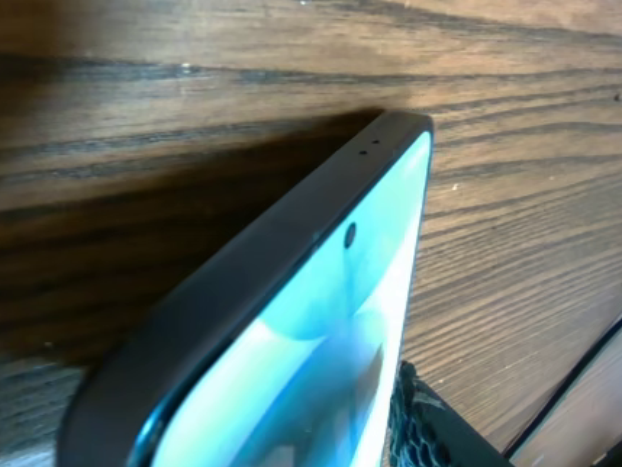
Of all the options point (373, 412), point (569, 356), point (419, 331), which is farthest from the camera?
point (569, 356)

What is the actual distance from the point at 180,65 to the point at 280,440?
0.051 m

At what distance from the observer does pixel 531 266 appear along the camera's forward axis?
0.490 ft

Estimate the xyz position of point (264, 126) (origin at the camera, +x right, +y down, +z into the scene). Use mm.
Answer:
(-7, -17, 74)

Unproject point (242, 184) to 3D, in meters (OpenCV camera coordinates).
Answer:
(-0.011, -0.008, 0.077)

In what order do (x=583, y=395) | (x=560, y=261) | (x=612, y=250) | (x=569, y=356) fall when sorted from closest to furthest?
(x=560, y=261) < (x=612, y=250) < (x=569, y=356) < (x=583, y=395)

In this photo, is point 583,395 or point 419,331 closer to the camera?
point 419,331

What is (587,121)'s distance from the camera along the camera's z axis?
0.411 feet

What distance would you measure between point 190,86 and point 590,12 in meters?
0.093

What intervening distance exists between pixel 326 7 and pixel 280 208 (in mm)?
31

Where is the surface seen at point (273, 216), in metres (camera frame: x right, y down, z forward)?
(-0.005, -0.002, 0.065)

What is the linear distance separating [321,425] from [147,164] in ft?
0.152

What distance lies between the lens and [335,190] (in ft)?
0.223

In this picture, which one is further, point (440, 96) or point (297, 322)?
point (440, 96)

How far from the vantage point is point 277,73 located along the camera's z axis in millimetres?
70

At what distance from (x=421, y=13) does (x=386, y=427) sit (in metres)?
0.076

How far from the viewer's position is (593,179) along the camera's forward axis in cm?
14.4

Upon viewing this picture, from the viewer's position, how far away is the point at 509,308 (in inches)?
6.14

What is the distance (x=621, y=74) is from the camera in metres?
0.123

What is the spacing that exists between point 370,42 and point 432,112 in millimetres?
22

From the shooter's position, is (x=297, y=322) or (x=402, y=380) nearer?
(x=297, y=322)

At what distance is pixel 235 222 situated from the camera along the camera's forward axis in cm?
7.9

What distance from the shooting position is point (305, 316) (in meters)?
0.060
